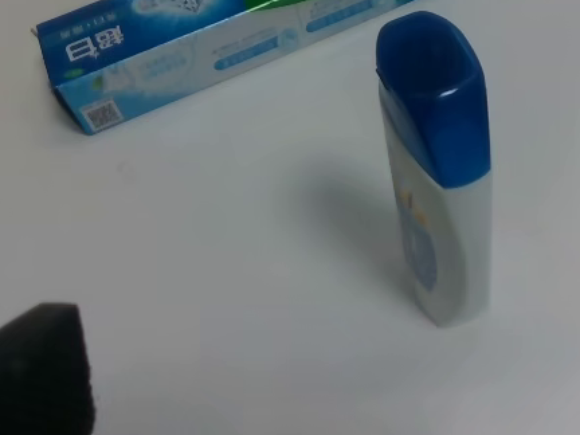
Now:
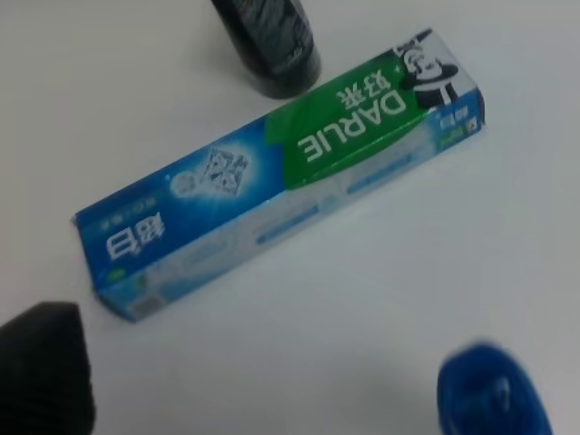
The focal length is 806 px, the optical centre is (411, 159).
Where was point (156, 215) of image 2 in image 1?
[116, 27]
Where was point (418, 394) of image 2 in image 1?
[364, 198]
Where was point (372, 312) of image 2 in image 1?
[324, 133]
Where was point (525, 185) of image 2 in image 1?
[479, 34]
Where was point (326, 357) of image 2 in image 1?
[277, 169]
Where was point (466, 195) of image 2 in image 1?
hidden
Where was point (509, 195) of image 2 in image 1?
hidden
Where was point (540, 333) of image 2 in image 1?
hidden
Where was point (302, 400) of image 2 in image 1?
[251, 203]
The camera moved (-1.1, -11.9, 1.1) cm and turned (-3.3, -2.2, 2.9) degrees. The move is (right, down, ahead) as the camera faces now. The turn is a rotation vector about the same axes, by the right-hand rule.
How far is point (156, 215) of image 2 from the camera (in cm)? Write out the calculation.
Match in image 1: (116, 27)
Lens distortion: small
Corrected for the turn = (116, 27) rotated by (3.3, 2.2, -2.9) degrees = (140, -5)
Parallax in y = -5 - 215 = -220 px
Pixels from centre = -5 - 159 = -164 px
Depth = (focal length × move down - pixels from centre × move ahead) / parallax = (806 × (-11.9) - (-164) × 1.1) / (-220) = (-9591.4 - (-180.4)) / (-220) = -9411 / (-220) = 42.8 cm
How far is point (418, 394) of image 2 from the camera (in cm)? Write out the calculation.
Match in image 1: (364, 198)
Lens distortion: small
Corrected for the turn = (364, 198) rotated by (3.3, 2.2, -2.9) degrees = (396, 153)
Parallax in y = 153 - 394 = -241 px
Pixels from centre = 153 - 159 = -6 px
Depth = (focal length × move down - pixels from centre × move ahead) / parallax = (806 × (-11.9) - (-6) × 1.1) / (-241) = (-9591.4 - (-6.6)) / (-241) = -9584.8 / (-241) = 39.8 cm
